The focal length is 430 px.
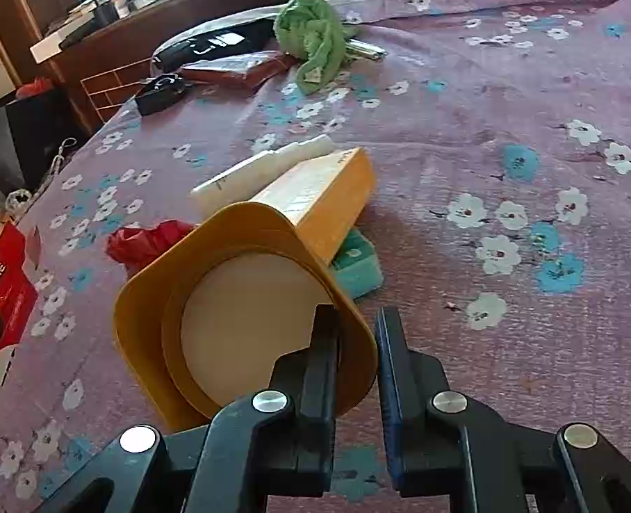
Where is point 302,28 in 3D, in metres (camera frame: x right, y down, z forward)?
(-0.017, -0.242, 0.411)

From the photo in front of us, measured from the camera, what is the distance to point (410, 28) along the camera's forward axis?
42.8cm

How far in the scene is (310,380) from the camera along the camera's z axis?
0.290 ft

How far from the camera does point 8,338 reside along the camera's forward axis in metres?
0.175

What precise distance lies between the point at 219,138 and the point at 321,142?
13.5 centimetres

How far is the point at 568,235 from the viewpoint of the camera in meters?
0.186

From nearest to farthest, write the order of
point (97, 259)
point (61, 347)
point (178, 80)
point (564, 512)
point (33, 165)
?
point (564, 512) → point (61, 347) → point (97, 259) → point (178, 80) → point (33, 165)

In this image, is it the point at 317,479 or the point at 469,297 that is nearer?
the point at 317,479

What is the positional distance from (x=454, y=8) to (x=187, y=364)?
49.8 centimetres

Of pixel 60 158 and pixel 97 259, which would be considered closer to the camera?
pixel 97 259

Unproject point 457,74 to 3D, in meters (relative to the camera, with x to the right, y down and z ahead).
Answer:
(0.121, -0.154, 0.326)

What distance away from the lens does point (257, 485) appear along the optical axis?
66 millimetres

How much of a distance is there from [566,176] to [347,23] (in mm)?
380

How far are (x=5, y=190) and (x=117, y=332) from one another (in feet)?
4.191

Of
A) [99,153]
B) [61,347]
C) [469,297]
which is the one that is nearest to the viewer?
[469,297]

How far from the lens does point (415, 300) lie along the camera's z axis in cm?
19.4

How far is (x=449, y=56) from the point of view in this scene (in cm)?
35.4

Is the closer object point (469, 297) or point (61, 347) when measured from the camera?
point (469, 297)

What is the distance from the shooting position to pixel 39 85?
1.035m

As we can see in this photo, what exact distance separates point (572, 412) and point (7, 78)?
179.9cm

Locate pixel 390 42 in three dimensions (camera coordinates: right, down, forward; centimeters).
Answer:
(7.9, -22.9, 41.2)

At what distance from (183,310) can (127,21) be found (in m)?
0.986

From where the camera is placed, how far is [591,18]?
1.126 ft
